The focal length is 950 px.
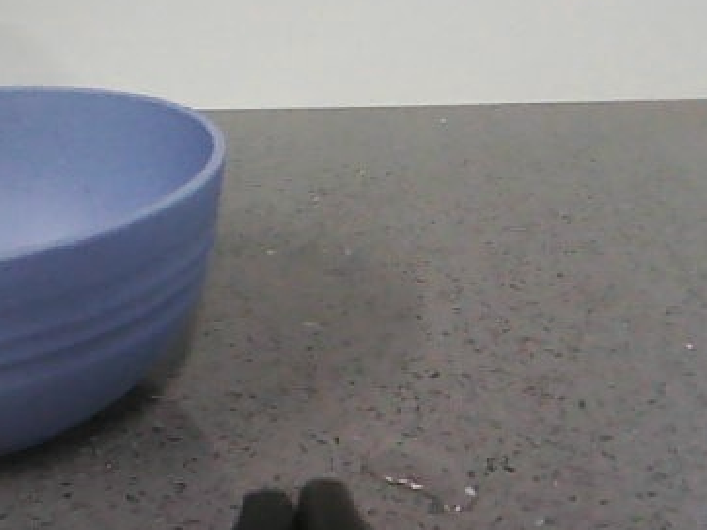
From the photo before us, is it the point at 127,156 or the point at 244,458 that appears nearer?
the point at 244,458

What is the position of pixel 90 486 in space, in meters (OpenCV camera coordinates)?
(-0.067, 0.057, 0.239)

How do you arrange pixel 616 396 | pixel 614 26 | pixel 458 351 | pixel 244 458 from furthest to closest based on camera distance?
1. pixel 614 26
2. pixel 458 351
3. pixel 616 396
4. pixel 244 458

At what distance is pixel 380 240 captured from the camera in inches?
15.15

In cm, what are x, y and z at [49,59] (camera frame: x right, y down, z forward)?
(-17.9, -12.1, 55.8)

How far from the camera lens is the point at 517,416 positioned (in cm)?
27.0

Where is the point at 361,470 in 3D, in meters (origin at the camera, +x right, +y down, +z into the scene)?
(0.002, 0.053, 0.247)

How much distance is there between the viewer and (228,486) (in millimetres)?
240

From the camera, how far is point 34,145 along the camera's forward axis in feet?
1.031

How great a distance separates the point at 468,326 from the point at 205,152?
10.7 cm

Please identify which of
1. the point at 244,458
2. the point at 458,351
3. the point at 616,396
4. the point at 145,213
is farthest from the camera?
the point at 458,351

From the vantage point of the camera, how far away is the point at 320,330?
0.316m

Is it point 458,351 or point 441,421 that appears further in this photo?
point 458,351

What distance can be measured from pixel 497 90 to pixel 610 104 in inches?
2.54

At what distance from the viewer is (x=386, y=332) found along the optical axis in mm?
315

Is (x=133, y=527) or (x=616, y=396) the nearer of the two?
(x=133, y=527)

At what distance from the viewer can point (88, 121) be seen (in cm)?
31.1

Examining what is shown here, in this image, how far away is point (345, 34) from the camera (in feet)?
1.826

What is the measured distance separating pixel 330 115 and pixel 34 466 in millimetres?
329

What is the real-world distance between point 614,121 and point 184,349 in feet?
1.012

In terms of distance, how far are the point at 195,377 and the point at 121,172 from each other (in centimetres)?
7.2

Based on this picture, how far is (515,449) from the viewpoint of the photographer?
256 millimetres

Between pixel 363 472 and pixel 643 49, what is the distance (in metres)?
0.399
